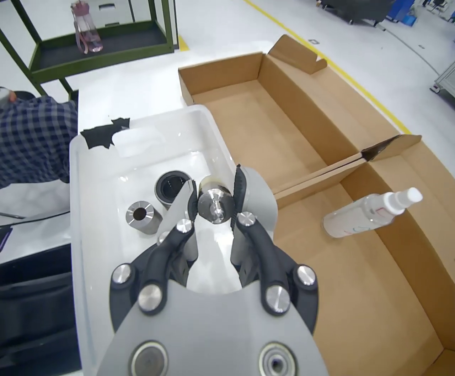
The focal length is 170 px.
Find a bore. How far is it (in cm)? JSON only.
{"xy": [141, 216], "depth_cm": 24.1}
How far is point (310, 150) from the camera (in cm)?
34.7
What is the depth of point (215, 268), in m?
0.251
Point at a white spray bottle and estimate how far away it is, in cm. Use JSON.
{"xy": [370, 213], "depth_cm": 19.3}
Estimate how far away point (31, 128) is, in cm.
35.7
